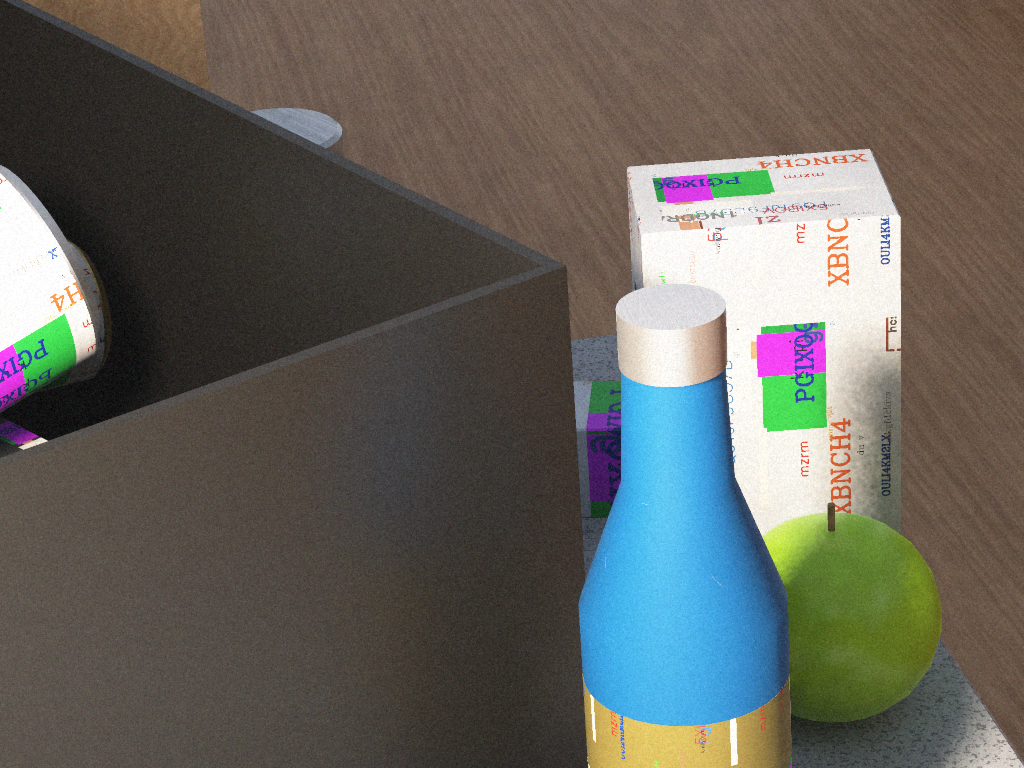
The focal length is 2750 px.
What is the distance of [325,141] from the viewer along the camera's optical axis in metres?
1.14

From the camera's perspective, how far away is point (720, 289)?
0.96 m

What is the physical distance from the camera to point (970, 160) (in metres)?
3.12

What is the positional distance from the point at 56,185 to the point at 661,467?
40.5cm

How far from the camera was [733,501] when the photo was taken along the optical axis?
0.77 metres

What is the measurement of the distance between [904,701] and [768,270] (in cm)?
16.3

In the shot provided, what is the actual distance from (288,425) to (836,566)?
255mm

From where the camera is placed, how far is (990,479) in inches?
96.27

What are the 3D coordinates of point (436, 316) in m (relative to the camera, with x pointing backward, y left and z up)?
(-0.781, 0.021, 0.019)

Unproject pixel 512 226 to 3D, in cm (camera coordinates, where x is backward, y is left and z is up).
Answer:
(-302.9, -0.1, 17.3)

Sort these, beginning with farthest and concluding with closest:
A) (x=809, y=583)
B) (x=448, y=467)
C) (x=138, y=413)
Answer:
(x=809, y=583) > (x=448, y=467) > (x=138, y=413)

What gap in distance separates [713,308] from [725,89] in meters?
2.66

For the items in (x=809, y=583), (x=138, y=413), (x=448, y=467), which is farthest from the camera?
(x=809, y=583)

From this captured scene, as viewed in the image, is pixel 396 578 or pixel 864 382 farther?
pixel 864 382

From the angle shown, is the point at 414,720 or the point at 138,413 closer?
the point at 138,413

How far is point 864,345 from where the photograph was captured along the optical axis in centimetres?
97.6

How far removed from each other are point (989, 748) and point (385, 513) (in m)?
0.27

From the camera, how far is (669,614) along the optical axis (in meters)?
0.76

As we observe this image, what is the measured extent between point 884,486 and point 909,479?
1.47m

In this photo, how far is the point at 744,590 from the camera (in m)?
0.77

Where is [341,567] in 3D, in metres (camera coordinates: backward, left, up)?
(-0.791, 0.049, -0.053)

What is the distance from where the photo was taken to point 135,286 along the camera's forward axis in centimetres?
104.7

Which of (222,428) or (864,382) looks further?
(864,382)
